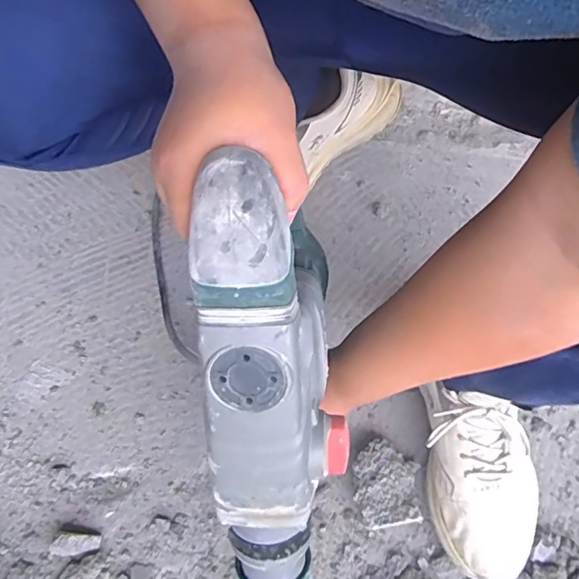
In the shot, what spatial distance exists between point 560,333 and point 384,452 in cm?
31.4

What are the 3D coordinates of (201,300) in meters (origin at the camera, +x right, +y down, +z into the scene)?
(-0.047, 0.006, 0.280)

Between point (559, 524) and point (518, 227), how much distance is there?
428 mm

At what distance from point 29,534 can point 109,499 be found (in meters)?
0.080

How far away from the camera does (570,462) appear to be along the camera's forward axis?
58.4cm

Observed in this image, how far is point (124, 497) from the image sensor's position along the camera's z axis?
543 millimetres

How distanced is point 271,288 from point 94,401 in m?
0.398

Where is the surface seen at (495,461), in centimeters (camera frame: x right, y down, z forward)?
(19.8, 16.5, 49.9)

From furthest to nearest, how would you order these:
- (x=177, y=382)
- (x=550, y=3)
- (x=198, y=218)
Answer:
(x=177, y=382) → (x=198, y=218) → (x=550, y=3)

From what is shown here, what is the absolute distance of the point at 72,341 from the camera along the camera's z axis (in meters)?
0.617

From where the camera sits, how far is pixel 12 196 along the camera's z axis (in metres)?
0.706

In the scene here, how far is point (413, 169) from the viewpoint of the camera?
76.9cm

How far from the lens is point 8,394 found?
584 mm

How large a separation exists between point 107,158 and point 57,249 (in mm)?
250

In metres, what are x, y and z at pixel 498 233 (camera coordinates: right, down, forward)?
(0.116, -0.031, 0.289)

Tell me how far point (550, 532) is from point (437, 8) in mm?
537

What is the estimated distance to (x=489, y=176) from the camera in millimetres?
773

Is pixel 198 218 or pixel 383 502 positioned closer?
pixel 198 218

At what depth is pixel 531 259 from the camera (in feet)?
0.900

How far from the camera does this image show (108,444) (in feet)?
1.855

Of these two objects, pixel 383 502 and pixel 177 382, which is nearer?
pixel 383 502

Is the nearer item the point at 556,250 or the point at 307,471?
the point at 556,250

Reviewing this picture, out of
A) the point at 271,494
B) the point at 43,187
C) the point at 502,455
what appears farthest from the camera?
the point at 43,187
